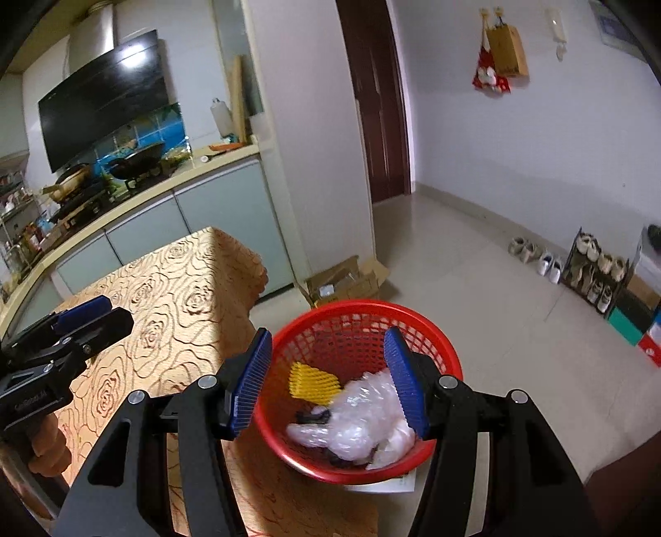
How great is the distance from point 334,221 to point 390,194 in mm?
1376

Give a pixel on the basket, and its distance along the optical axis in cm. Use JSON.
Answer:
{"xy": [363, 318], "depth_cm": 30.2}

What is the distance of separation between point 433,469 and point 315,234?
2.989 feet

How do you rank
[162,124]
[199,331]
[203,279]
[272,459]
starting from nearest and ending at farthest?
1. [272,459]
2. [199,331]
3. [203,279]
4. [162,124]

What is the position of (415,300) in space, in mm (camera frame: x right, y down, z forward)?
(412, 136, 1158)

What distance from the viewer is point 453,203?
1.824 m

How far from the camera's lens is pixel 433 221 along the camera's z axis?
1.698 metres

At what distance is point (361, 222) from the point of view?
3.273 ft

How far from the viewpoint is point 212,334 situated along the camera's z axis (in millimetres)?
285

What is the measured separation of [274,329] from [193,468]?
1.163m

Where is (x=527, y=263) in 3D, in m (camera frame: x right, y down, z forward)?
(1.184, -0.048, 1.173)

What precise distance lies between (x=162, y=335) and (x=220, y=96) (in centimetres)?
142.3

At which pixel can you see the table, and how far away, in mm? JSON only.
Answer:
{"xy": [178, 288], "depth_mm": 376}

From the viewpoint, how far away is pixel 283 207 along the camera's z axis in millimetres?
934

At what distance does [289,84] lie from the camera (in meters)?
0.610

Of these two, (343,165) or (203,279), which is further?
(343,165)

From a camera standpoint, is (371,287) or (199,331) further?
(371,287)

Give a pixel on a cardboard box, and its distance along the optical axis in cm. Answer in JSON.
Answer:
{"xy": [343, 281], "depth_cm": 98.9}

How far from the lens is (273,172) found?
2.829 feet

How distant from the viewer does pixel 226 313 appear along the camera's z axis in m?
0.356
